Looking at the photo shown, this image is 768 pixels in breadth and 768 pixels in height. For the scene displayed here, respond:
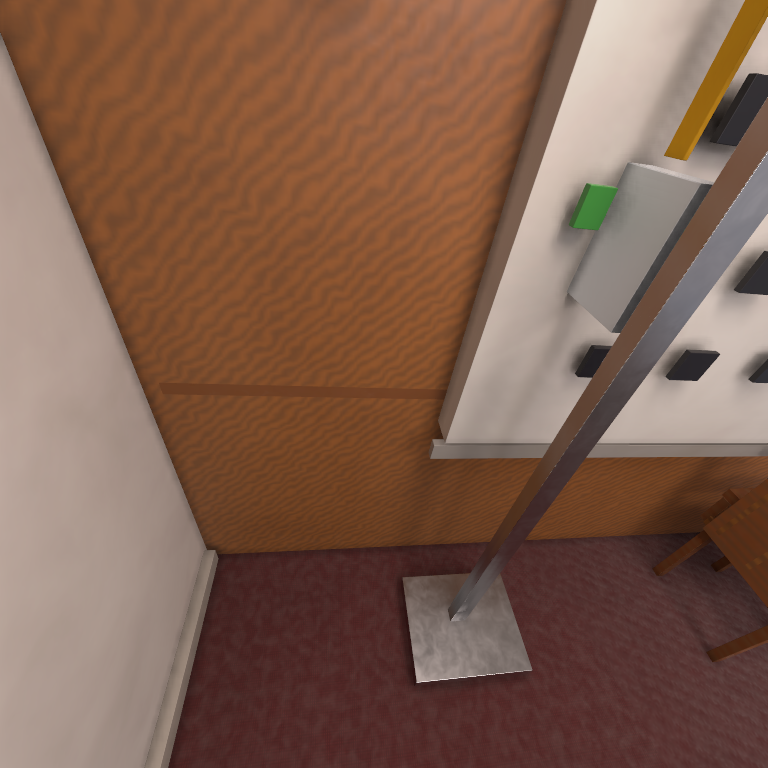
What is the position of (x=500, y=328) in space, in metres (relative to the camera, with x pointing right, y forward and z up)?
(0.306, 0.949, 0.146)

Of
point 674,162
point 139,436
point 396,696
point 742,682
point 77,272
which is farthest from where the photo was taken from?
point 742,682

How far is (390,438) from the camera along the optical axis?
4.435 feet

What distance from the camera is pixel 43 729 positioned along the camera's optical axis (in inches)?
28.77

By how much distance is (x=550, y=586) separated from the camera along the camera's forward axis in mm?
1848

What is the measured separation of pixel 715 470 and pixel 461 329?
164.1 centimetres

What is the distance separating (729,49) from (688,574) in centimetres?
240.1

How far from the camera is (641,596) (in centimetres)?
186.5

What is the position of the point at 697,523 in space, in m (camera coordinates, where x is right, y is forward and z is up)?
(1.841, 2.123, -0.819)

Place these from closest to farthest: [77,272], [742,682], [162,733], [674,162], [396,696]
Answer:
[674,162] → [77,272] → [162,733] → [396,696] → [742,682]

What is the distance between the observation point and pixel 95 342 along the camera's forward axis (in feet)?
2.832

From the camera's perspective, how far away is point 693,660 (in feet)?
5.470

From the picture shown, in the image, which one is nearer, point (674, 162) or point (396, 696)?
point (674, 162)

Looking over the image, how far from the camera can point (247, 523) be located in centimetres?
162.3

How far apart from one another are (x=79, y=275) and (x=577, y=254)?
44.33 inches

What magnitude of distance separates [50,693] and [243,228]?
3.494ft

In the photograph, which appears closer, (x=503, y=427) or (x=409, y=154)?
(x=409, y=154)

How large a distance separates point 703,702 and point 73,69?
2.857 metres

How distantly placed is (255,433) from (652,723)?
6.470 ft

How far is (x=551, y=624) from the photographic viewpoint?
171.2cm

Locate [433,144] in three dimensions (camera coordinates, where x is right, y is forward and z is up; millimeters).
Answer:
(104, 762, 505)

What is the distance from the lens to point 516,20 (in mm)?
652

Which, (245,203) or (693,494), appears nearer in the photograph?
(245,203)
